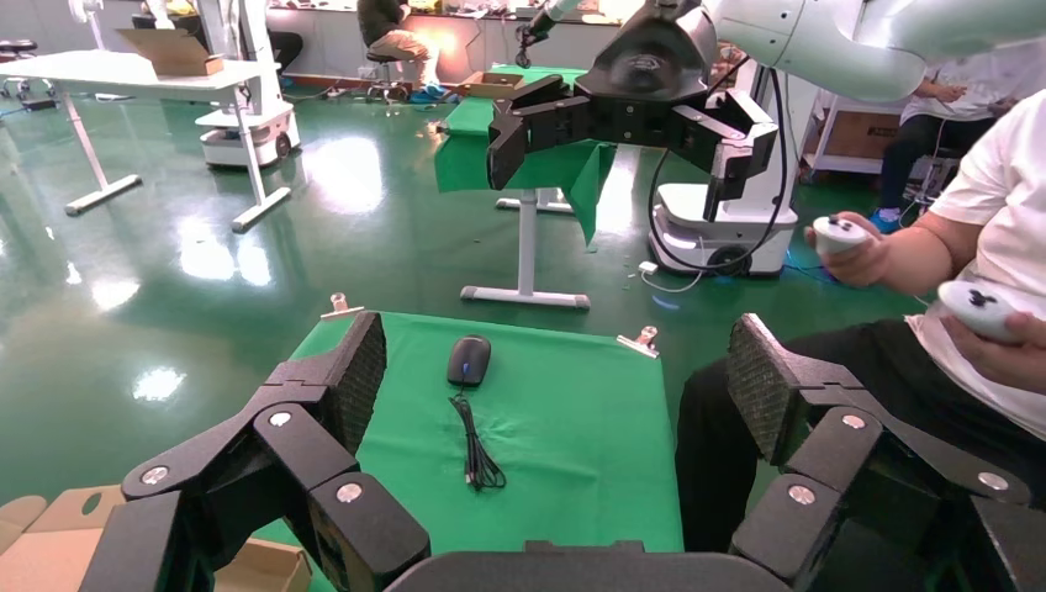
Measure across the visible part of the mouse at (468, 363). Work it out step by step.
Physical size ≈ 8.3 cm
Endpoints: (463, 387), (475, 335)
Apparent size = √((475 - 463)² + (387 - 335)²) = 53 px
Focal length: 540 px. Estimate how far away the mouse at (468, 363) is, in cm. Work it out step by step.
Distance = focal length · physical size / apparent size = 540 · 8.3 / 53 = 84.6 cm
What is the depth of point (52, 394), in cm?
180.2
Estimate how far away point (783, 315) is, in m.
2.238
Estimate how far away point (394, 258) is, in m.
2.640
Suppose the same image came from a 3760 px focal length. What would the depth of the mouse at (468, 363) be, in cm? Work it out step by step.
Distance = focal length · physical size / apparent size = 3760 · 8.3 / 53 = 588.8 cm
